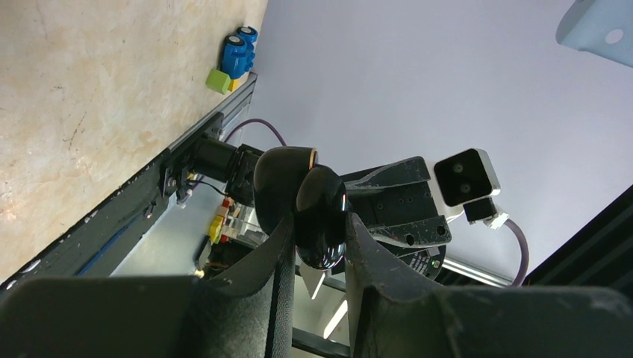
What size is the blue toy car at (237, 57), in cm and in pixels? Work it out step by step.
Physical size ≈ 8.8 cm
Edges: (234, 79), (243, 26)
Apparent size = sqrt((243 - 234)^2 + (79 - 26)^2) = 54 px
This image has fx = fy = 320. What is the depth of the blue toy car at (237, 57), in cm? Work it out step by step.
Distance from the camera = focal length * physical size / apparent size = 320 * 8.8 / 54 = 52.1 cm
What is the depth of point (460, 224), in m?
0.899
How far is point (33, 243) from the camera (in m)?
0.247
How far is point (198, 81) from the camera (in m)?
0.440
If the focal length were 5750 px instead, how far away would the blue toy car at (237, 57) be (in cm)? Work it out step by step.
Distance from the camera = focal length * physical size / apparent size = 5750 * 8.8 / 54 = 937.0 cm
